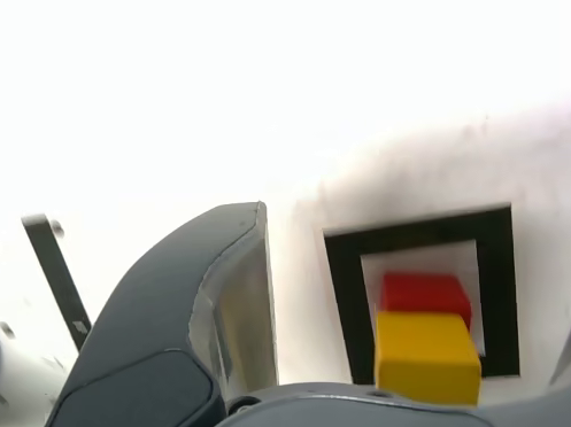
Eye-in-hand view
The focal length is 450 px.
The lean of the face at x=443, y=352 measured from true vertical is 4°.
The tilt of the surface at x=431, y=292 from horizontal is 88°.
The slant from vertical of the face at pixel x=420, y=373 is 84°.
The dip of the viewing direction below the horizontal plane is 71°.
